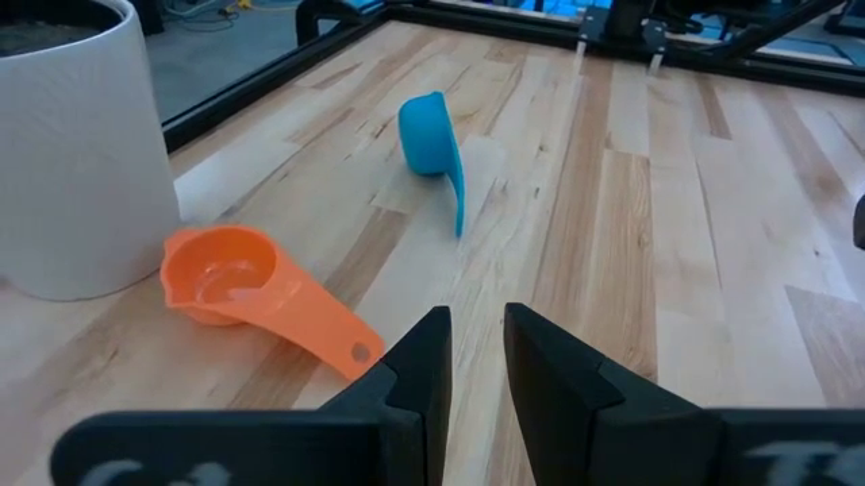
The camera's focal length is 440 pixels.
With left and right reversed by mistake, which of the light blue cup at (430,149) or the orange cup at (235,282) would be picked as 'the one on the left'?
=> the light blue cup
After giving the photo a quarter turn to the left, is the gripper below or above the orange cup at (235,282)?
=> above
